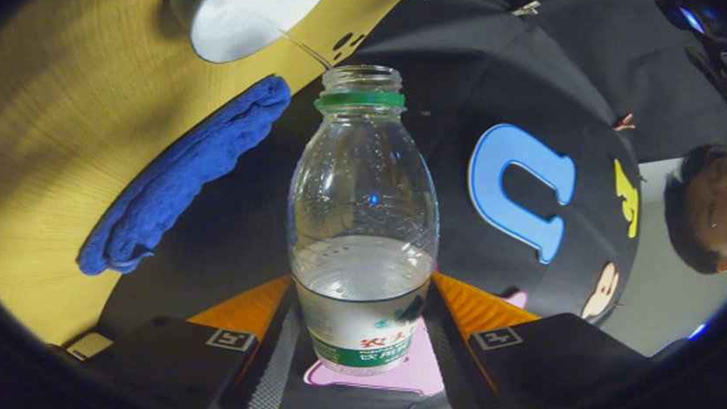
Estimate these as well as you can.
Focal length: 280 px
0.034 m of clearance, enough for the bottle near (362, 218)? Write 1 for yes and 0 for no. 0
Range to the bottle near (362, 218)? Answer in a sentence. Looking through the camera, the bottle near (362, 218) is about 10.1 cm away.
